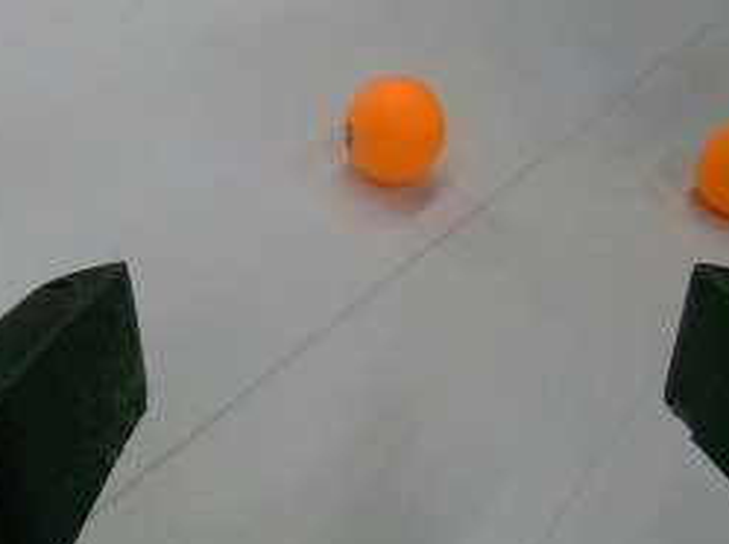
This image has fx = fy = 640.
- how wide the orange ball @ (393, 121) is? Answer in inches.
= 1.4
